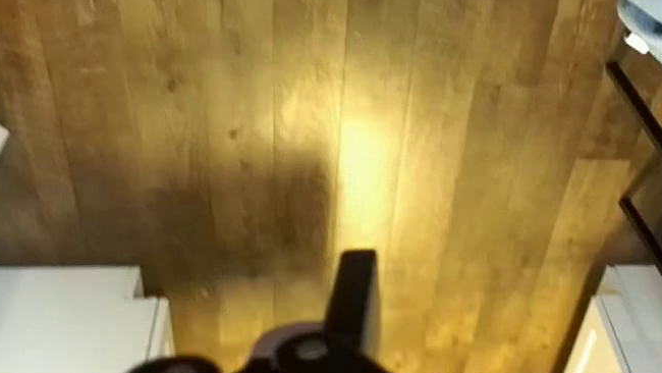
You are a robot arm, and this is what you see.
Question: From the camera's point of view, is the spot at (545, 284) or the wooden floor located at (249, 47) farther away?
1: the spot at (545, 284)
2: the wooden floor located at (249, 47)
Answer: 1: the spot at (545, 284)

Question: camera to the spot at (392, 334) distance pls
1: 912 centimetres
2: 204 centimetres
3: 431 centimetres
Answer: 2: 204 centimetres

Question: Find the distance between the spot at (293, 177) and the camera.
1: 169 centimetres
2: 275 centimetres
3: 104 centimetres
Answer: 1: 169 centimetres

Question: Give me the range from the camera to the spot at (287, 86).
1: 155 centimetres
2: 335 centimetres
3: 228 centimetres
Answer: 1: 155 centimetres

Question: Find the depth of the spot at (247, 12).
1: 145 centimetres
2: 103 centimetres
3: 204 centimetres
Answer: 1: 145 centimetres

Question: How far is the spot at (119, 292) from me, looking through this camera?
1: 325 centimetres
2: 176 centimetres
Answer: 2: 176 centimetres

Question: Distance of the spot at (330, 226) from the lens?
1: 577 centimetres
2: 99 centimetres
3: 320 centimetres
4: 178 centimetres
Answer: 4: 178 centimetres

Question: Now find how far the wooden floor located at (249, 47) is from the spot at (119, 292).
1: 36 centimetres
2: 65 centimetres
3: 117 centimetres
4: 20 centimetres
Answer: 2: 65 centimetres

